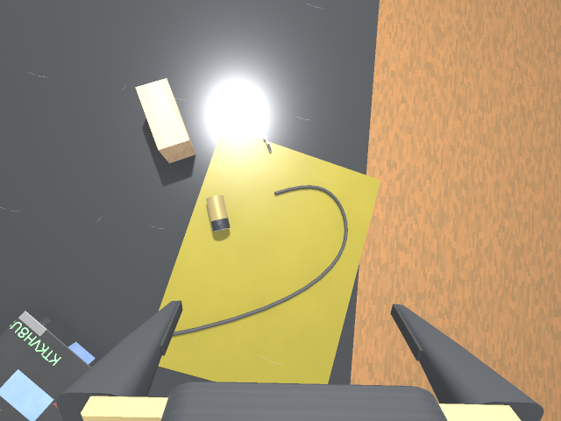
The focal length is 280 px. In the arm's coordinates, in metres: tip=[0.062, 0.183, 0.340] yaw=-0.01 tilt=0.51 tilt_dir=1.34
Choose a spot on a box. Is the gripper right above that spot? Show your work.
Box: at (18, 374)
Spot straight below the gripper: (250, 261)
Error right in the picture: about -0.298 m
Error up in the picture: about -0.143 m
Picture right, in the arm's axes = (cos(yaw), sin(yaw)) = (cos(-0.01), sin(-0.01)) = (1.000, -0.010)
Picture up, in the arm's axes = (-sin(yaw), cos(yaw)) = (0.010, 1.000)
Move = error right * picture right + error up * picture up = -0.298 * (1.000, -0.010) + (-0.143) * (0.010, 1.000) = (-0.299, -0.140) m
Target = tip + move = (0.062, 0.183) + (-0.299, -0.140) = (-0.237, 0.043) m
Length of the move = sqrt((-0.299)^2 + (-0.140)^2) = 0.330 m
Lined up (within 0.02 m)? 0.330 >= 0.02, so no
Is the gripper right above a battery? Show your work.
Battery: at (217, 212)
Spot straight below the gripper: (250, 261)
Error right in the picture: about -0.049 m
Error up in the picture: about 0.072 m
Picture right, in the arm's axes = (cos(yaw), sin(yaw)) = (cos(-0.01), sin(-0.01)) = (1.000, -0.010)
Picture up, in the arm's axes = (-sin(yaw), cos(yaw)) = (0.010, 1.000)
Move = error right * picture right + error up * picture up = -0.049 * (1.000, -0.010) + 0.072 * (0.010, 1.000) = (-0.048, 0.072) m
Target = tip + move = (0.062, 0.183) + (-0.048, 0.072) = (0.014, 0.255) m
Length of the move = sqrt((-0.048)^2 + 0.072^2) = 0.087 m
Lined up (within 0.02 m)? 0.087 >= 0.02, so no
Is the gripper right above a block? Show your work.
Block: at (165, 120)
Spot straight below the gripper: (250, 261)
Error right in the picture: about -0.119 m
Error up in the picture: about 0.190 m
Picture right, in the arm's axes = (cos(yaw), sin(yaw)) = (cos(-0.01), sin(-0.01)) = (1.000, -0.010)
Picture up, in the arm's axes = (-sin(yaw), cos(yaw)) = (0.010, 1.000)
Move = error right * picture right + error up * picture up = -0.119 * (1.000, -0.010) + 0.190 * (0.010, 1.000) = (-0.117, 0.191) m
Target = tip + move = (0.062, 0.183) + (-0.117, 0.191) = (-0.055, 0.374) m
Length of the move = sqrt((-0.117)^2 + 0.191^2) = 0.224 m
Lined up (within 0.02 m)? 0.224 >= 0.02, so no
